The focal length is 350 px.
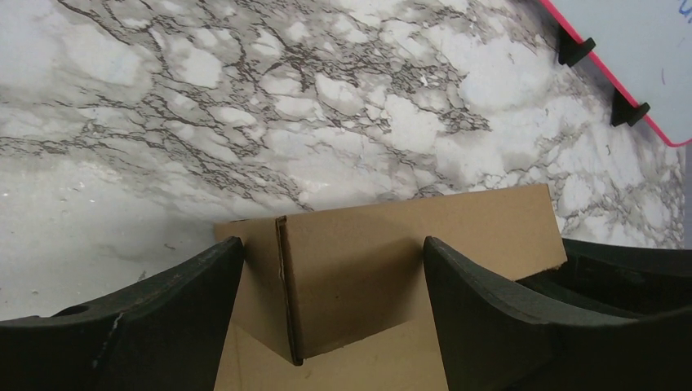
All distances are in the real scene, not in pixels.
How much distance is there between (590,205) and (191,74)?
0.464 metres

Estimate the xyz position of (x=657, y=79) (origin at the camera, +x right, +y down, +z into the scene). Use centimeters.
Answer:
(37.2, -14.6, 42.3)

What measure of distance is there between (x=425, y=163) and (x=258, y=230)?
0.596ft

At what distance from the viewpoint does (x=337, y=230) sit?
13.3cm

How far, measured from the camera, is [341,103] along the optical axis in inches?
9.64

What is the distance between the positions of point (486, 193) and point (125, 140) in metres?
0.186

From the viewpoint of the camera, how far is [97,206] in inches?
6.70

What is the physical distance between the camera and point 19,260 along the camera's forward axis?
0.509ft

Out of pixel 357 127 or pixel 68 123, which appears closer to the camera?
pixel 68 123

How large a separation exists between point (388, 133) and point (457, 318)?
18.4 centimetres

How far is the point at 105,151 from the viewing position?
17.2 cm

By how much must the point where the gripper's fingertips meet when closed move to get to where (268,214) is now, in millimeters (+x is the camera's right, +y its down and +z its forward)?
(-42, -10, 67)

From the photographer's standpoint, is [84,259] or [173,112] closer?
[84,259]

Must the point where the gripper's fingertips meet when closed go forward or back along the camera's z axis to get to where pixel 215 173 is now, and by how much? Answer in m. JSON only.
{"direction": "forward", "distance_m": 0.051}

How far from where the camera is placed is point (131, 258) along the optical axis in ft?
0.583

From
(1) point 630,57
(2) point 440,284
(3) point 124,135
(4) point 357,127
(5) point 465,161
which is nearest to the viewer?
(2) point 440,284

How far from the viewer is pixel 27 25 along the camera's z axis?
15.7cm

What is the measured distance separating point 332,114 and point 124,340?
19.5 cm

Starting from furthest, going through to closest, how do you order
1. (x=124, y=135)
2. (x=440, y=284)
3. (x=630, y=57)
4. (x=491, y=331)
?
1. (x=630, y=57)
2. (x=124, y=135)
3. (x=440, y=284)
4. (x=491, y=331)

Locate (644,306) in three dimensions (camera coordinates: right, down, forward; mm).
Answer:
(179, 65, 212)

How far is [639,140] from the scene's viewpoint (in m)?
0.521

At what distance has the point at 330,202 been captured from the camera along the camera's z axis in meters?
0.240

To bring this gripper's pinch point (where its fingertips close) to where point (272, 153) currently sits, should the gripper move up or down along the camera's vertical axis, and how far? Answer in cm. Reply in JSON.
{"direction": "up", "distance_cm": 4.7}

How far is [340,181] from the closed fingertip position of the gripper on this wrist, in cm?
10.0

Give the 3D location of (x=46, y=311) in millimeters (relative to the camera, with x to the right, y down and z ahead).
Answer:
(-139, 51, 160)

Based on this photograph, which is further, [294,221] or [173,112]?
[173,112]

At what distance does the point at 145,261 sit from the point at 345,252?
0.376ft
